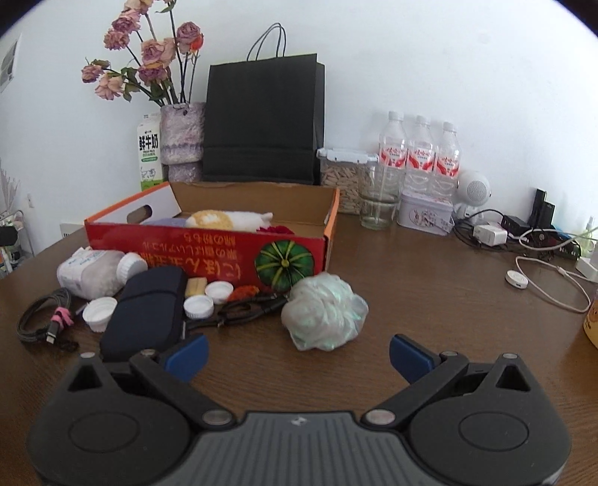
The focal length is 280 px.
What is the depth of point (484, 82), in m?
0.430
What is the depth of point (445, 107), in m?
0.493
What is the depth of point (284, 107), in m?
0.484
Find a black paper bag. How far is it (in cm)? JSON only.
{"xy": [264, 108], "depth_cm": 49.7}
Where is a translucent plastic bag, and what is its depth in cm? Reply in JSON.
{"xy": [322, 314], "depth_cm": 20.7}
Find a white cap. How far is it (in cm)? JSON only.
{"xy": [198, 306], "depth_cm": 25.6}
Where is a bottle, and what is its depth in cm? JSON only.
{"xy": [443, 186], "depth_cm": 53.3}
